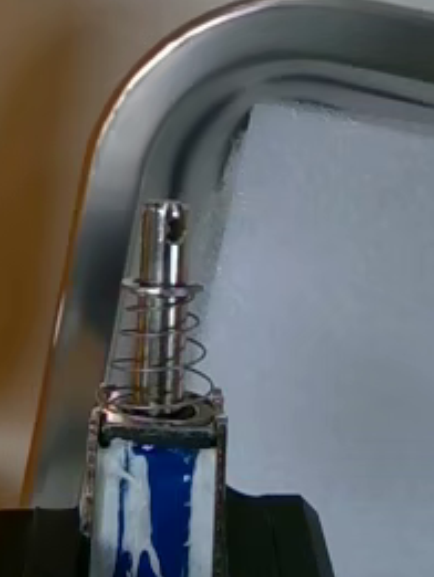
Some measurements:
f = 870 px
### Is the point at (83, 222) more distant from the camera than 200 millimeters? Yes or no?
No.

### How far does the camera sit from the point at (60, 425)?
169 millimeters.

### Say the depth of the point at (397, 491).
203 millimeters.

